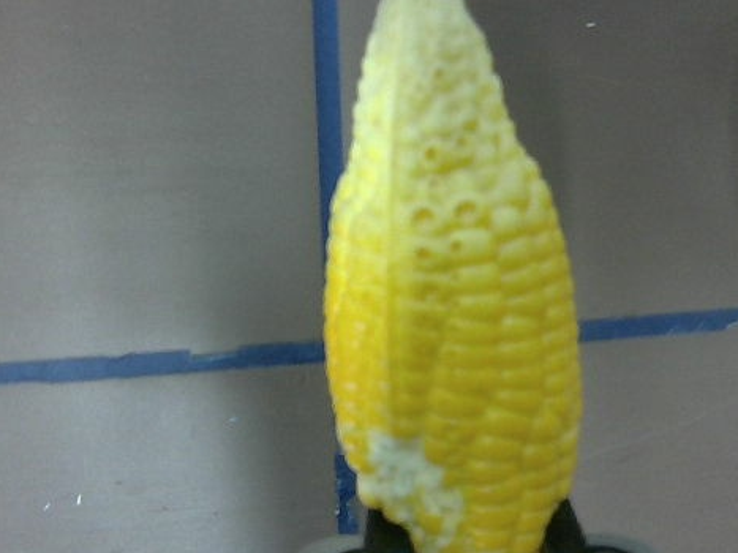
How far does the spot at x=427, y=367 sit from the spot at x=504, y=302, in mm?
17 mm
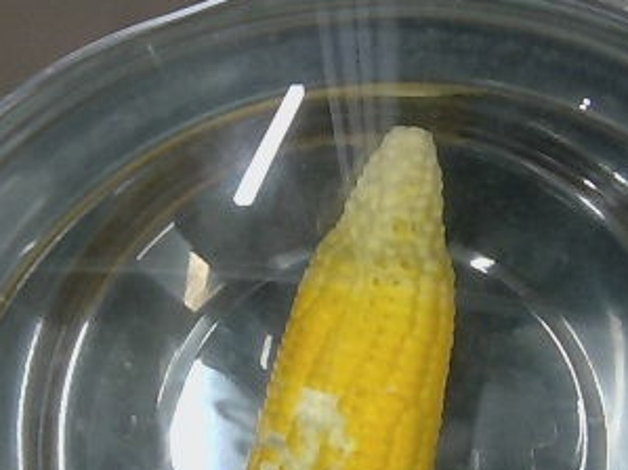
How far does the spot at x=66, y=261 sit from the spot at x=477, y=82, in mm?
100 mm
